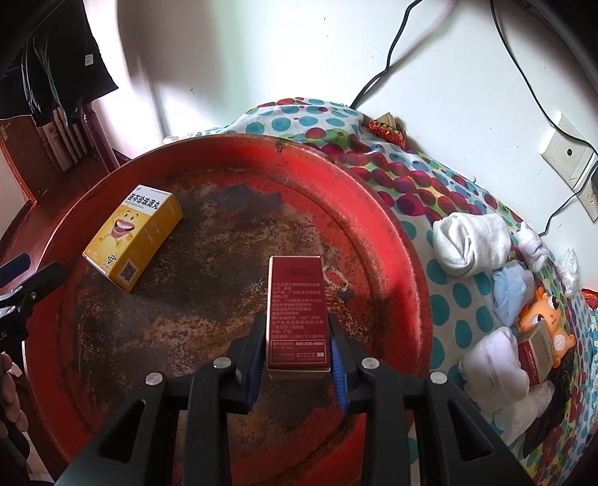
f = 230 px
**How far away does the point at 231,218 sit from the point where this was shot? Roughly is fine. Answer in a sentence.**
It's about 0.19 m away.

**Give the range difference of the point at 427,140 relative to the point at 280,291. Roughly is fine. Answer in a sentence.**
The point at 427,140 is 0.16 m farther back.

**Okay, the point at 290,183 versus the point at 257,434: which one's closer to the camera? Tell me briefly.**
Closer: the point at 257,434

**I'm trying to figure out if the point at 321,288 or the point at 380,289 is closer to the camera. Which? Answer in a sentence.**
The point at 321,288 is nearer.

**How distant is the point at 427,140 from the point at 290,183? Roughly is fine. Tell me briefly.**
Roughly 0.24 m.

